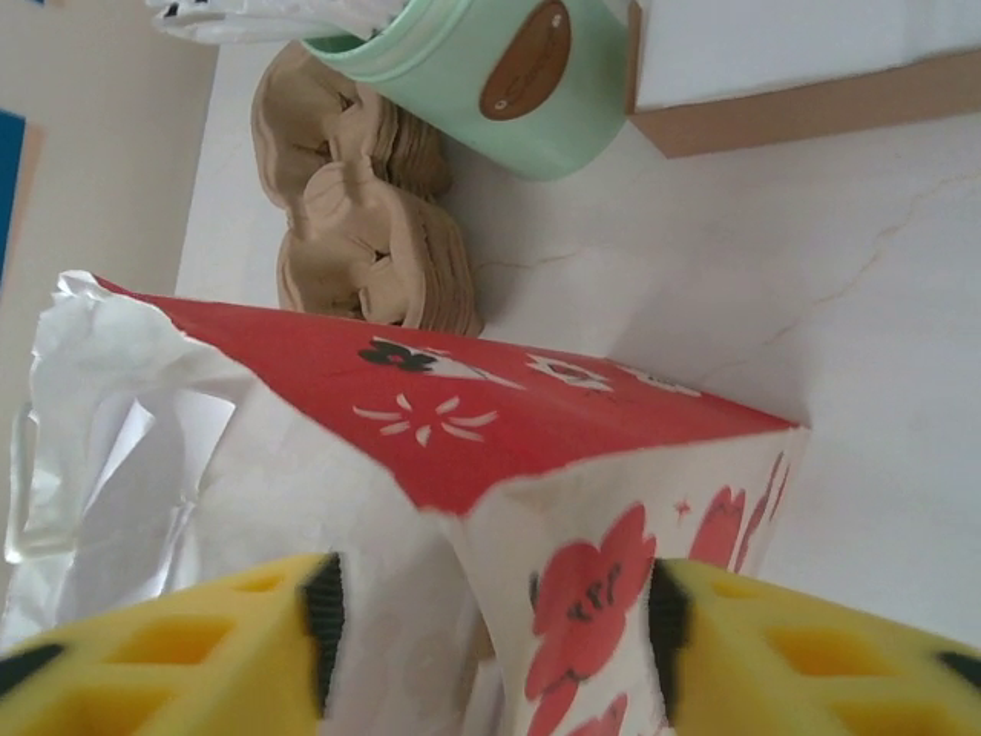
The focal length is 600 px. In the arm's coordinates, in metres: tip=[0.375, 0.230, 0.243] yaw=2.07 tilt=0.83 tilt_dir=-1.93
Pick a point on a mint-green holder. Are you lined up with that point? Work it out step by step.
Mint-green holder: pixel (431, 62)
Going straight down, the gripper lands at: (774, 493)
Gap right in the picture: about -0.101 m
Gap up in the picture: about 0.180 m
Picture right, in the arm's axes = (cos(yaw), sin(yaw)) = (cos(2.07), sin(2.07)) = (-0.479, 0.878)
Picture up, in the arm's axes = (-sin(yaw), cos(yaw)) = (-0.878, -0.479)
Move = gap right * picture right + gap up * picture up = -0.101 * (-0.479, 0.878) + 0.180 * (-0.878, -0.479) = (-0.110, -0.175) m
Target = tip + move = (0.375, 0.230) + (-0.110, -0.175) = (0.265, 0.055) m
Length of the move = sqrt((-0.110)^2 + (-0.175)^2) = 0.207 m
Lined up (within 0.02 m)? 0.207 >= 0.02, so no
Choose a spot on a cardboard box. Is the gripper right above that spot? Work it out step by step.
Cardboard box: pixel (941, 85)
Going straight down, the gripper lands at: (774, 493)
Gap right in the picture: about 0.072 m
Gap up in the picture: about 0.159 m
Picture right, in the arm's axes = (cos(yaw), sin(yaw)) = (cos(2.07), sin(2.07)) = (-0.479, 0.878)
Picture up, in the arm's axes = (-sin(yaw), cos(yaw)) = (-0.878, -0.479)
Move = gap right * picture right + gap up * picture up = 0.072 * (-0.479, 0.878) + 0.159 * (-0.878, -0.479) = (-0.174, -0.013) m
Target = tip + move = (0.375, 0.230) + (-0.174, -0.013) = (0.201, 0.217) m
Length of the move = sqrt((-0.174)^2 + (-0.013)^2) = 0.174 m
Lined up (within 0.02 m)? 0.174 >= 0.02, so no
